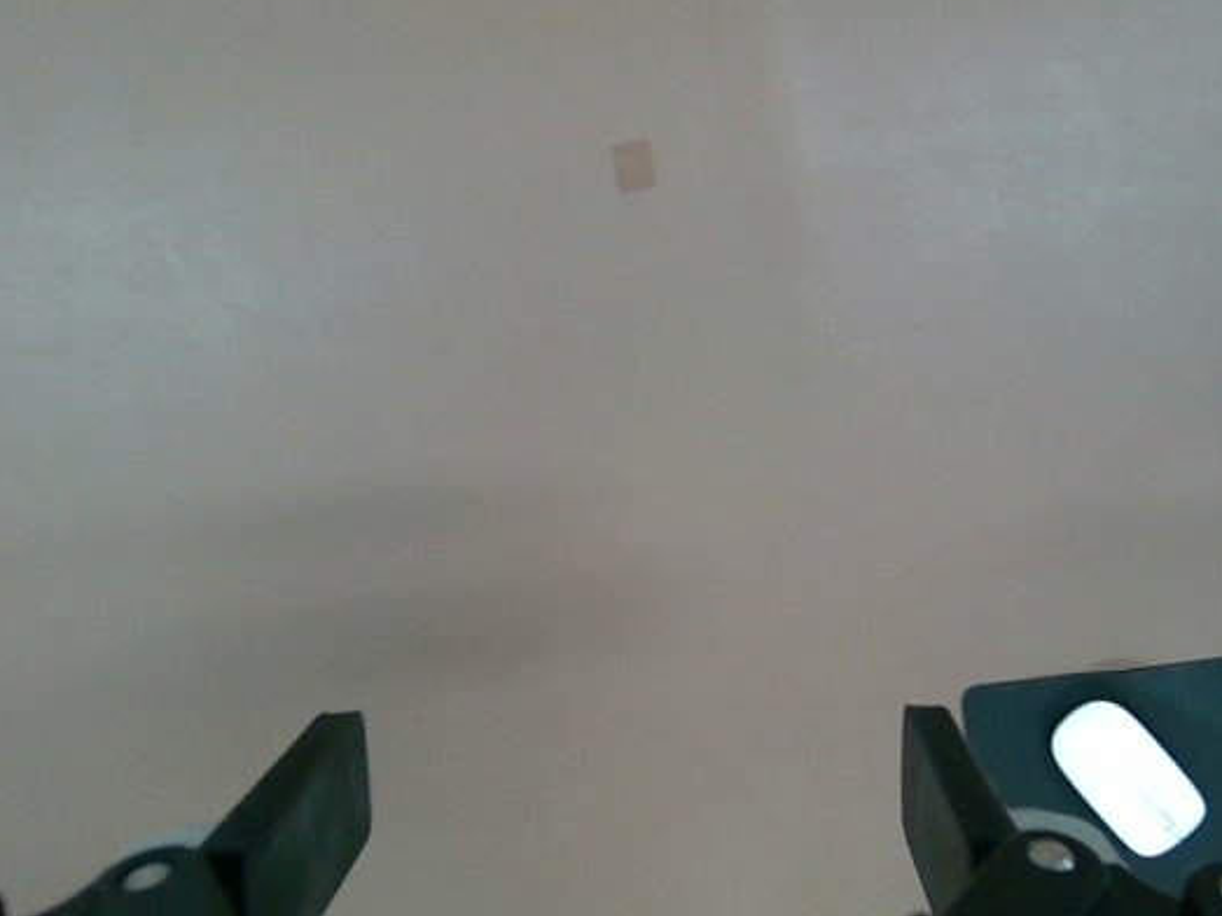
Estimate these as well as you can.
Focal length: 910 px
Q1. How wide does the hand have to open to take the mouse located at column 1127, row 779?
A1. About 5.8 centimetres, judging by the image.

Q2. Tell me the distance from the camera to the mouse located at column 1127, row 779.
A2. 56.9 centimetres, roughly.

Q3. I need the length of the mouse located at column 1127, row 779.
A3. It's about 10.6 centimetres long.

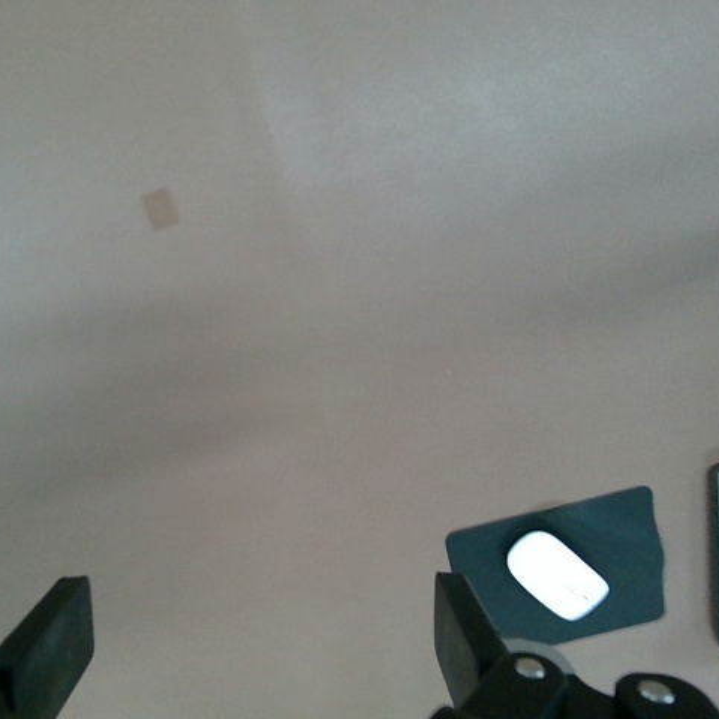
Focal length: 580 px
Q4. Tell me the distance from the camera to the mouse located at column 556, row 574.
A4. 55.3 centimetres, roughly.

